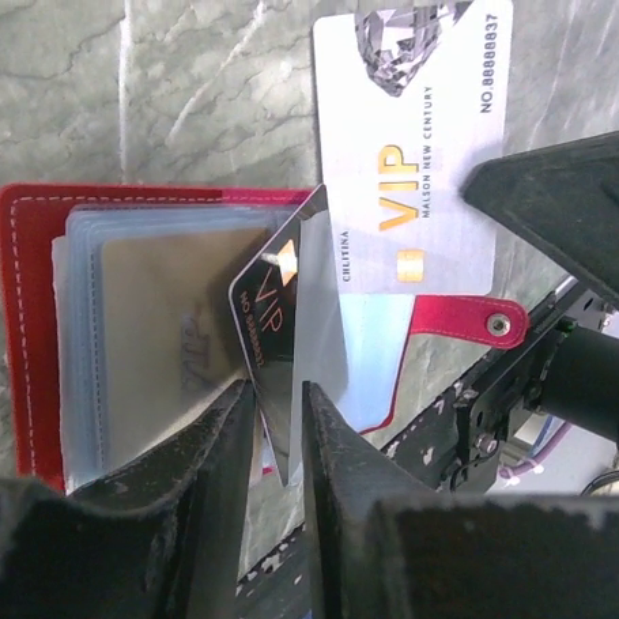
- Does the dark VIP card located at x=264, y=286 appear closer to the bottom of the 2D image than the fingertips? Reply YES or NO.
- NO.
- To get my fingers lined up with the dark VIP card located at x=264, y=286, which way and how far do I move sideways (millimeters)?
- 11 mm to the left.
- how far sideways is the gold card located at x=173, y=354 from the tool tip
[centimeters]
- Looks like 3 cm to the left.
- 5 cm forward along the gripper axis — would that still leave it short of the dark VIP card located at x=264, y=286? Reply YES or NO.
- NO
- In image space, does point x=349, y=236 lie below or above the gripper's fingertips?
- Point x=349, y=236 appears above the gripper's fingertips in the shot.
